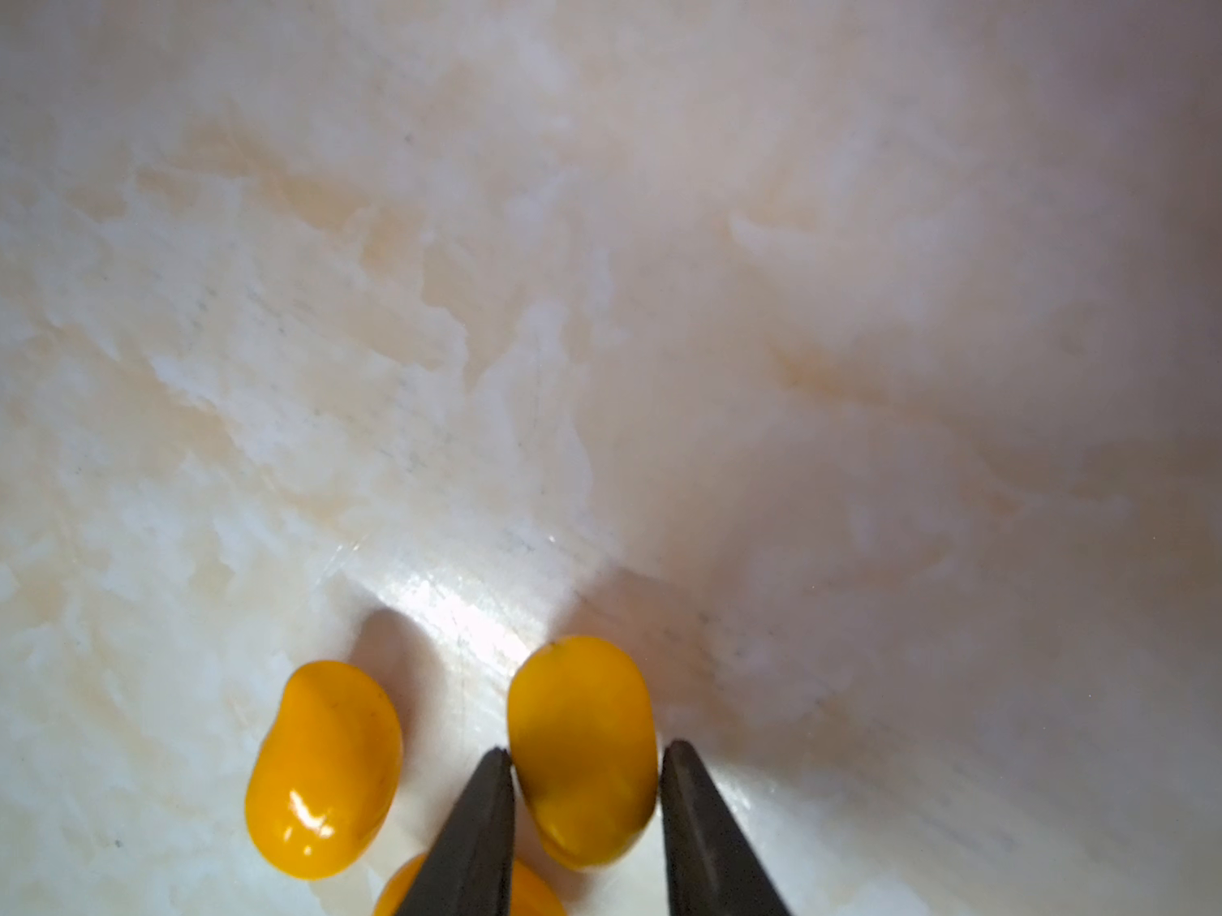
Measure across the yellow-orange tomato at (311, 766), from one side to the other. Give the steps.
Physical span ≈ 2.6 cm
Edges: (261, 750), (394, 794)
Apparent span = √((394 - 261)² + (794 - 750)²) = 140 px
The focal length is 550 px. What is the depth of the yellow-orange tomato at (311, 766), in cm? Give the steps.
Depth = focal length · physical span / apparent span = 550 · 2.6 / 140 = 10.2 cm
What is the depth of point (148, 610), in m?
0.126
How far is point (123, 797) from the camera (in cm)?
13.6
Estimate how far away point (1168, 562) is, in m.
0.083
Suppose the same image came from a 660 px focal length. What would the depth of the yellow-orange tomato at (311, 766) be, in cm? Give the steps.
Depth = focal length · physical span / apparent span = 660 · 2.6 / 140 = 12.3 cm
